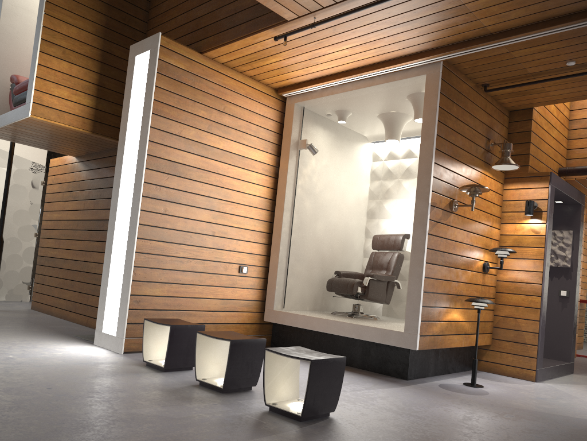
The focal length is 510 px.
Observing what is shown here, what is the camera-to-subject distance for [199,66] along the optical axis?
5.24 metres

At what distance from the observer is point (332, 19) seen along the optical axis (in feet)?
13.6

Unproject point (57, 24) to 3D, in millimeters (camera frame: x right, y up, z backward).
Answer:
(-2484, 2317, -5334)

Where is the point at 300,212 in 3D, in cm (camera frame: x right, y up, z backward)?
(8, 41, -616)

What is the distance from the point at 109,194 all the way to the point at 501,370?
508 cm

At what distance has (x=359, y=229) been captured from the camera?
705cm

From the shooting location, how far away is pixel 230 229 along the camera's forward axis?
5.61 meters

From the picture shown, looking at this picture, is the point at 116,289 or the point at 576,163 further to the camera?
the point at 576,163

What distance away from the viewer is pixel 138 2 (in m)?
6.00

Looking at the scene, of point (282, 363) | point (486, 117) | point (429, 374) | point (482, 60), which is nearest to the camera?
point (282, 363)

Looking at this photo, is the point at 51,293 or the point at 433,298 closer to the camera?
the point at 433,298

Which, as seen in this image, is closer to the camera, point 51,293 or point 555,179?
point 555,179

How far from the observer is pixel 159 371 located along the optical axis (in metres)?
4.14

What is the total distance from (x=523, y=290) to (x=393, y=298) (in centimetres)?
165

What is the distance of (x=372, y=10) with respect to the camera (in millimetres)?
4080

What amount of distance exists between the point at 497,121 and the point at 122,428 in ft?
16.6

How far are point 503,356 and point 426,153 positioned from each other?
260 centimetres

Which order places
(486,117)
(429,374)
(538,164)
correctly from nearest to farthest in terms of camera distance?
(429,374) → (486,117) → (538,164)

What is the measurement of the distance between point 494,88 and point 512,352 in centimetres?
287

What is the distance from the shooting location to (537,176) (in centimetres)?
575

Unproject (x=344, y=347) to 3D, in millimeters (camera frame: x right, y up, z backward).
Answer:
(538, -1077, -5383)

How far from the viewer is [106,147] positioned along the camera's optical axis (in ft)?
20.5

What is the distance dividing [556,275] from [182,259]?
15.8ft
